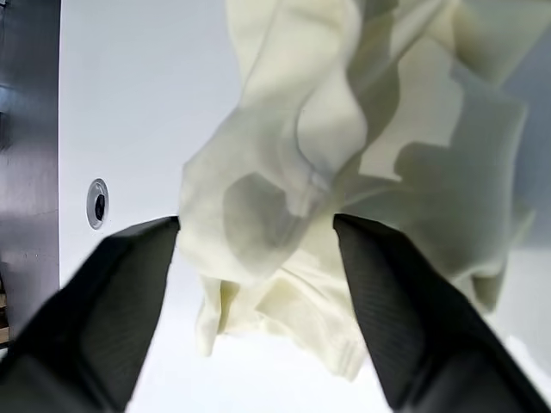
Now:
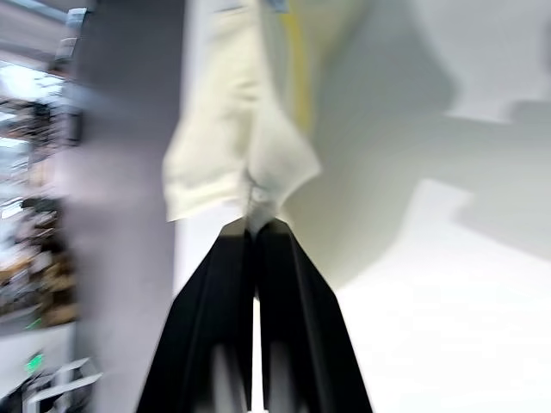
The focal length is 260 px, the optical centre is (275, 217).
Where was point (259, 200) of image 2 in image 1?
moved
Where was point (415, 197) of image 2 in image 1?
hidden
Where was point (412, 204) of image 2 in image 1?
hidden
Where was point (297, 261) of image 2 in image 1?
on the gripper
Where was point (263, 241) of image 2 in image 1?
on the gripper
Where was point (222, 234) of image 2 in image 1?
on the gripper
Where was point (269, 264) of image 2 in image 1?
on the gripper
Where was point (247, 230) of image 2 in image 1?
on the gripper
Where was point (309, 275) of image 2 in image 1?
on the gripper
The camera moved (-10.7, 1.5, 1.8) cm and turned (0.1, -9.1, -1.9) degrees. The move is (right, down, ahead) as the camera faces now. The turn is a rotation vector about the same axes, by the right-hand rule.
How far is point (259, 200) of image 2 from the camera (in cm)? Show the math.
Same point in image 1: it moved, so can't triangulate
Estimated depth ~ 8.8 cm
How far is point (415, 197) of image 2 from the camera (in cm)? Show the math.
Same point in image 1: hidden, so can't triangulate
Estimated depth ~ 17.9 cm
